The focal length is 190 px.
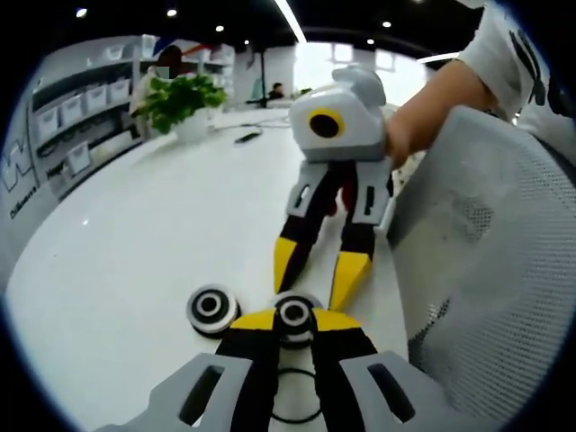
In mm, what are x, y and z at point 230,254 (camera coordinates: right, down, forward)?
(-64, 35, 193)

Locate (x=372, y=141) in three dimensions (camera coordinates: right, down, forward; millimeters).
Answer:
(59, -58, 124)

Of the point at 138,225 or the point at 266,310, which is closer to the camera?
the point at 266,310

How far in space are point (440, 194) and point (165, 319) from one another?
30.7 centimetres

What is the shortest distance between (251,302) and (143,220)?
23.7 cm

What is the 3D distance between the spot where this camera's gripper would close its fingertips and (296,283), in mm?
50

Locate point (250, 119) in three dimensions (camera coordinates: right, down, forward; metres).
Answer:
(-0.233, -0.578, 0.962)

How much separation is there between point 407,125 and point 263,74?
1971 millimetres

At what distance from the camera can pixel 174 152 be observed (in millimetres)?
546

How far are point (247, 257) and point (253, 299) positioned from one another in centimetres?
4.9

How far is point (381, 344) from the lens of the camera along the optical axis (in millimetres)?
114

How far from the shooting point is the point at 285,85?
360.7 centimetres

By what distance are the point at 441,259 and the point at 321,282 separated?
128 millimetres

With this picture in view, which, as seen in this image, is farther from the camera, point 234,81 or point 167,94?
point 234,81

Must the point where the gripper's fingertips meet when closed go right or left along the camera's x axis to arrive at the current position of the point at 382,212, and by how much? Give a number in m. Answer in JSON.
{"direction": "right", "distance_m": 0.064}

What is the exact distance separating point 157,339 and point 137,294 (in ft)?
0.205

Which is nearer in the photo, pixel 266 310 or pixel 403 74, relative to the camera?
pixel 266 310

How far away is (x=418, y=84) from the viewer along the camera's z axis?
9.486 ft

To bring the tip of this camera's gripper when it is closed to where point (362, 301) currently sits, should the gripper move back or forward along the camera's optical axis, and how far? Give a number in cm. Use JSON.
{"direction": "forward", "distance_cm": 3.1}

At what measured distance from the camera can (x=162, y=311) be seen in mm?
132

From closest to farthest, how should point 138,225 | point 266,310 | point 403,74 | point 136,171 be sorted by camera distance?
1. point 266,310
2. point 138,225
3. point 136,171
4. point 403,74

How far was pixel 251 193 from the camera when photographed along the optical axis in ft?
0.947

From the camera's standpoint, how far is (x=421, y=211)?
193mm

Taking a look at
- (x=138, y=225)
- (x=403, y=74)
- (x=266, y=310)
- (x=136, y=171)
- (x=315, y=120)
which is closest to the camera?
(x=266, y=310)

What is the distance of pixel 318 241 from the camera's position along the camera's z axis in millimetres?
207

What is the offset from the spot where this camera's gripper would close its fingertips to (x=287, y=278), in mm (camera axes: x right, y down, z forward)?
(-7, -10, 40)

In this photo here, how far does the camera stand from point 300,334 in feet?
0.372
